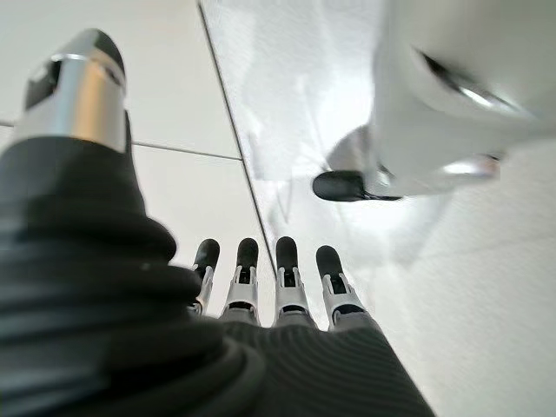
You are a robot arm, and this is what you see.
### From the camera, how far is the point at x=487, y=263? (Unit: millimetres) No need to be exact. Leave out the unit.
529

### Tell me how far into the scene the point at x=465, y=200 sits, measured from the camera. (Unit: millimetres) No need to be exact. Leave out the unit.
531

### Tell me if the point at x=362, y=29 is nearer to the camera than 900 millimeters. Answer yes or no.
Yes.

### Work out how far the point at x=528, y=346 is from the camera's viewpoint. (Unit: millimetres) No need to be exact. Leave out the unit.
520

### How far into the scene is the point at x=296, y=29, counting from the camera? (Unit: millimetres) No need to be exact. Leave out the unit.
576

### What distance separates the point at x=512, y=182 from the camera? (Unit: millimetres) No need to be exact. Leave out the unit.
514

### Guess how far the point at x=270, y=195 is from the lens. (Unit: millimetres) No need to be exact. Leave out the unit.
600

